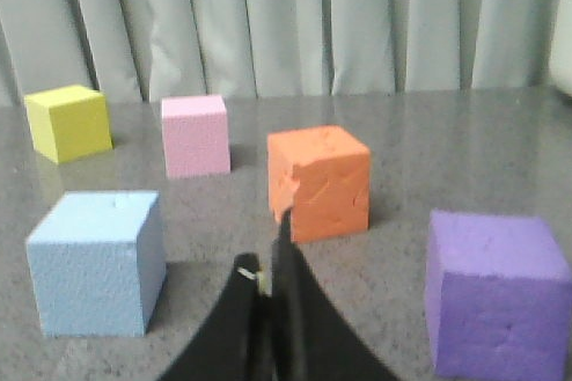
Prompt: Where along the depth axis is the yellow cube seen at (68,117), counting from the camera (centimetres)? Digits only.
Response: 57.4

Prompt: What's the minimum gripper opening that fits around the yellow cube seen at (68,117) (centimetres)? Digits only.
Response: 8.1

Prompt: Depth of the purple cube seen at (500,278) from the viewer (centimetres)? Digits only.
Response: 26.0

